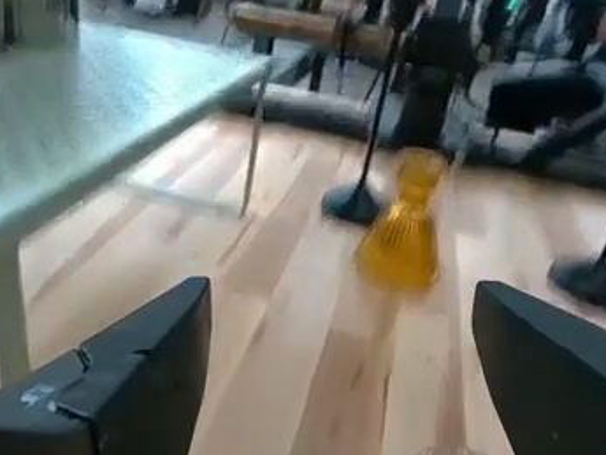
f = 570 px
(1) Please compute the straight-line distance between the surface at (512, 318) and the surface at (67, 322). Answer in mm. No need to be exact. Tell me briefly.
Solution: Best guess: 335 millimetres.
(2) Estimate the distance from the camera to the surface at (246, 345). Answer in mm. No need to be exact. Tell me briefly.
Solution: Around 372 millimetres.
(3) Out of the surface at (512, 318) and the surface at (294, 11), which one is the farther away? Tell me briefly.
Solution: Looks like the surface at (294, 11).
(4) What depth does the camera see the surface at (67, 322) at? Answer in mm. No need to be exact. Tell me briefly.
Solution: Around 366 millimetres.
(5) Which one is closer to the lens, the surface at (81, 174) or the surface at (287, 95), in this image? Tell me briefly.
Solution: It looks like the surface at (81, 174) is nearer.
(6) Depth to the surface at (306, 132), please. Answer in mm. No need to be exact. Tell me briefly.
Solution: Estimated at 760 millimetres.
